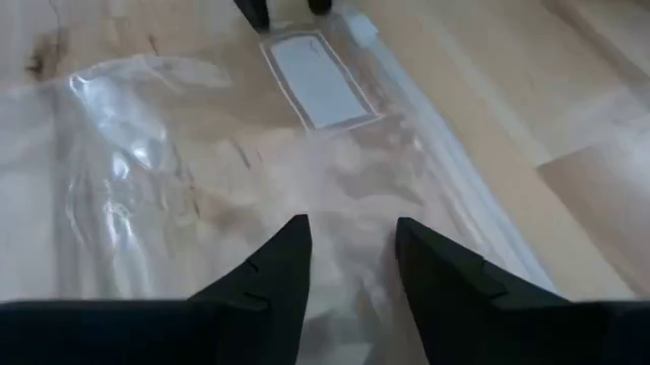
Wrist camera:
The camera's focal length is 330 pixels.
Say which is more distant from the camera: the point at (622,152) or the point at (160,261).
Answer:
The point at (622,152)
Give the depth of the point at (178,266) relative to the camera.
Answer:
10.5 centimetres
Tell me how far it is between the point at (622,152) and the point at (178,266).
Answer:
17.7 centimetres
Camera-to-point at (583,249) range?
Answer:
11.4 centimetres
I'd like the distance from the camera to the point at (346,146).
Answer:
12.9 centimetres
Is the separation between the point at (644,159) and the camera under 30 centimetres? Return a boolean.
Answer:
True
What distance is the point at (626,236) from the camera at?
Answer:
11.8 centimetres
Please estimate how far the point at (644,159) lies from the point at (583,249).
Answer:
5.5 centimetres
